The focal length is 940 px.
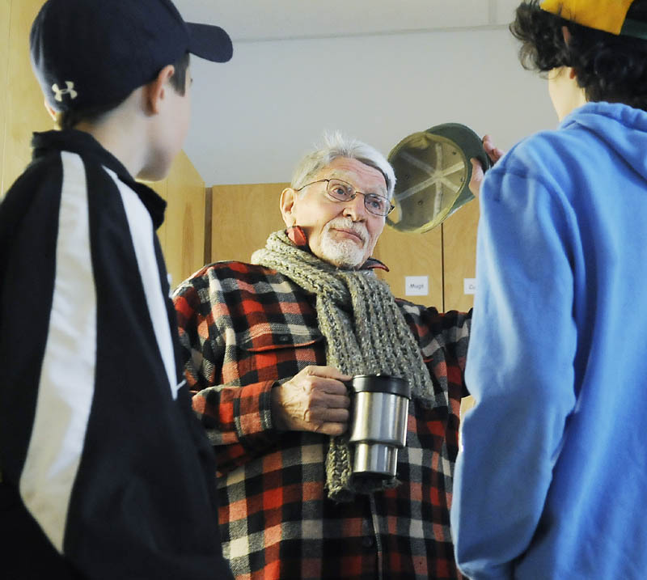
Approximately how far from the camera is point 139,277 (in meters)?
0.89

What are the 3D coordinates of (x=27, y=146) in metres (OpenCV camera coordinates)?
(-0.78, -0.38, 2.47)

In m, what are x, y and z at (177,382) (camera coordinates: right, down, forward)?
(-0.15, 0.09, 0.94)

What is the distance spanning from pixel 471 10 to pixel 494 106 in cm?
44

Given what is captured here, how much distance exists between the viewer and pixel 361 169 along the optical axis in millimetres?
2139

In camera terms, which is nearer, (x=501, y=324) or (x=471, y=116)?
(x=501, y=324)

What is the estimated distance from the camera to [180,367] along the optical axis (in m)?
0.97

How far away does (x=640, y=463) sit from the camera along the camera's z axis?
3.31ft

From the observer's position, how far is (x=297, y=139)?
4.35 m

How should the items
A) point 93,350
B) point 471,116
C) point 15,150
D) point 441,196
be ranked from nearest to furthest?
point 93,350, point 441,196, point 15,150, point 471,116

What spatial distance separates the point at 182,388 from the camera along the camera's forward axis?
0.96 metres

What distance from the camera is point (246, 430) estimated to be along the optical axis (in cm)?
164

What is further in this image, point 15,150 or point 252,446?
point 15,150

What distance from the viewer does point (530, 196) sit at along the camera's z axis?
1073mm

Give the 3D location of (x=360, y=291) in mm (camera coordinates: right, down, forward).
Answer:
(74, 3, 1903)

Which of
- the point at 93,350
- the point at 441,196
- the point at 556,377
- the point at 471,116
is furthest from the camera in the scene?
the point at 471,116

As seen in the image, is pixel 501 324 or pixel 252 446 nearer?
pixel 501 324

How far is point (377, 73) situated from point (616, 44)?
3.30 metres

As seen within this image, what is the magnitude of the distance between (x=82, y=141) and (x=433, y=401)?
103 cm

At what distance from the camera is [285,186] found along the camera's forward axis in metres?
3.83

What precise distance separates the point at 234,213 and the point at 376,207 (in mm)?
1771

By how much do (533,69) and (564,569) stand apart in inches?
26.0

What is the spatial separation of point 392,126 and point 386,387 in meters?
2.93
